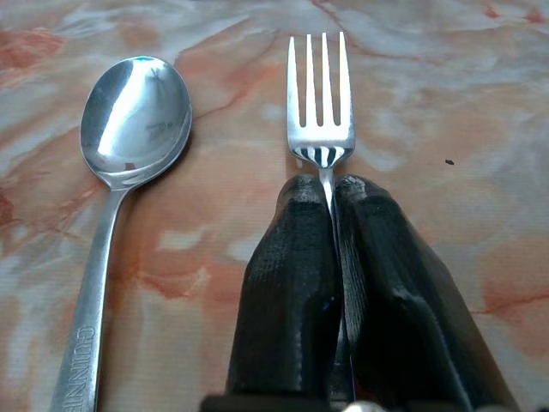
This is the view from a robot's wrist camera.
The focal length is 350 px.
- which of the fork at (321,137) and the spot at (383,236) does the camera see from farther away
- The more distant is the fork at (321,137).
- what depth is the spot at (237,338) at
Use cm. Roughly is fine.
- Roughly 7 centimetres from the viewpoint.
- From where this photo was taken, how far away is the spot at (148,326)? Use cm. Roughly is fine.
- Roughly 9 centimetres.
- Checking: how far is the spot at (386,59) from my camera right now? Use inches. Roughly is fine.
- Roughly 7 inches.
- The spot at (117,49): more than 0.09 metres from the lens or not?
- Yes.
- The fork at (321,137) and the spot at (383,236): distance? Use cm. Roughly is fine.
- My estimate is 7 centimetres.
